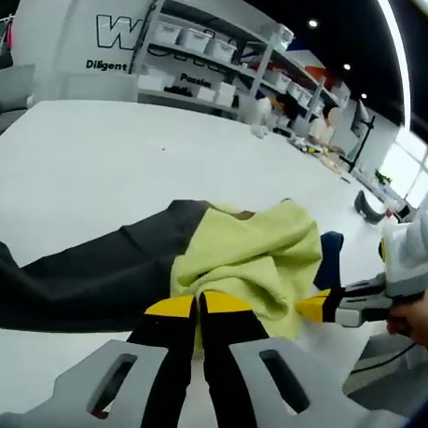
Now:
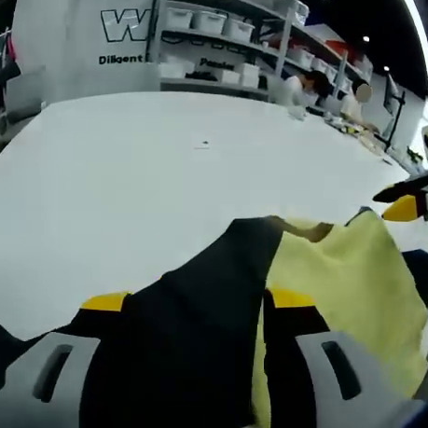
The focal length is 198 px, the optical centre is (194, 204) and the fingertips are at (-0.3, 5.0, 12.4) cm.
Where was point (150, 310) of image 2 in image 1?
[110, 245]
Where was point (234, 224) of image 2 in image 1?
[173, 203]
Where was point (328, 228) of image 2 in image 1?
[251, 215]
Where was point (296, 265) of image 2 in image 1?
[217, 229]
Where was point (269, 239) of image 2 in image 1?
[197, 212]
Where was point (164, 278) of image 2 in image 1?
[121, 228]
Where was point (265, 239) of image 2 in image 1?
[194, 212]
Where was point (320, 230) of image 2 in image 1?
[243, 215]
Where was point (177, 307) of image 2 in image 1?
[128, 244]
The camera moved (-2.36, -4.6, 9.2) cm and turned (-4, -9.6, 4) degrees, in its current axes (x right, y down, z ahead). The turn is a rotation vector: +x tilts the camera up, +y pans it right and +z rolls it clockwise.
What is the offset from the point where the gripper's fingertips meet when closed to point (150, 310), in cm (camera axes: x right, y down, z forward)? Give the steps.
Match in image 1: (110, 245)
Lens distortion: too large to triangulate
Depth ≈ 13.3 cm
Right of the camera ≈ -3.4 cm
Down from the camera ≈ 8.1 cm
From the fingertips = (right, down, depth) - fingertips = (-3.4, 8.1, 13.3) - (-0.3, 5.0, 12.4) = (-3.1, 3.1, 0.9) cm
Would the fingertips close on that exact spot? no
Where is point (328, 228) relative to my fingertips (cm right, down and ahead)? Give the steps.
Match in image 1: (251, 215)
Lens distortion: too large to triangulate
Depth ≈ 21.7 cm
Right of the camera ≈ 17.8 cm
Down from the camera ≈ 3.2 cm
From the fingertips = (right, down, depth) - fingertips = (17.8, 3.2, 21.7) - (-0.3, 5.0, 12.4) = (18.1, -1.8, 9.3) cm
Would the fingertips close on that exact spot? no
